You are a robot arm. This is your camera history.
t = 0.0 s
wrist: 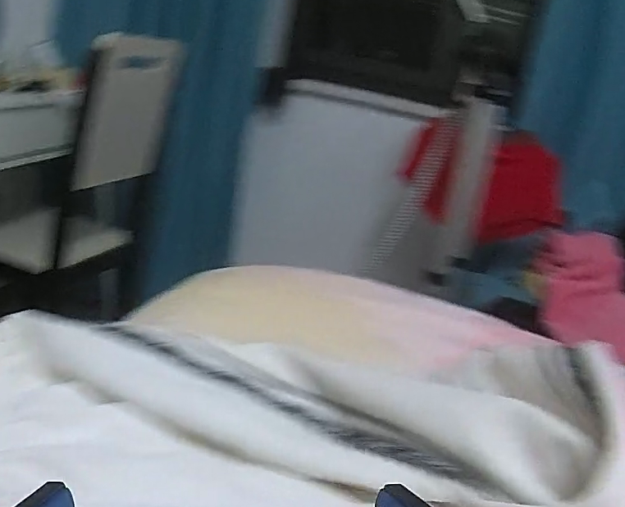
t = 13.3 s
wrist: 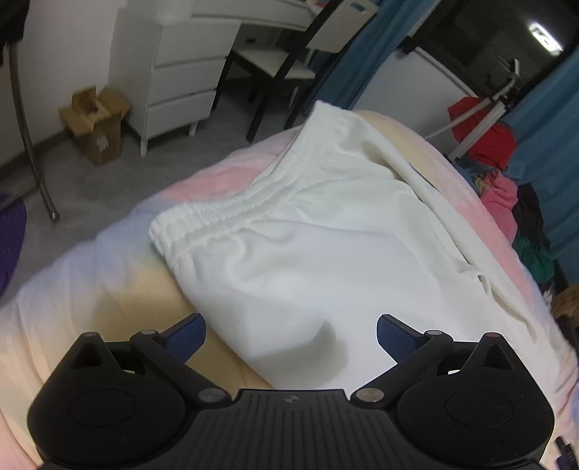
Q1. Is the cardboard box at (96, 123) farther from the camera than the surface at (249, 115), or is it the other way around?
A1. the surface at (249, 115)

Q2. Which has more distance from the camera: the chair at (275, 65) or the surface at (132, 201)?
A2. the chair at (275, 65)

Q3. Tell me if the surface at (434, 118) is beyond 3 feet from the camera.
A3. yes

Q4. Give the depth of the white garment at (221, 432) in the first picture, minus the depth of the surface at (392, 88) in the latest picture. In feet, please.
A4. -3.4 feet

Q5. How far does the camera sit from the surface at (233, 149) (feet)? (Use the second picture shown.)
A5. about 4.2 feet

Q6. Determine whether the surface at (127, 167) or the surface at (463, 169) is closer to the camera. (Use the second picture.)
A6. the surface at (127, 167)

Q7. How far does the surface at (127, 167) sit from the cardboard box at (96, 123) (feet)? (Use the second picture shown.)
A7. about 0.8 feet

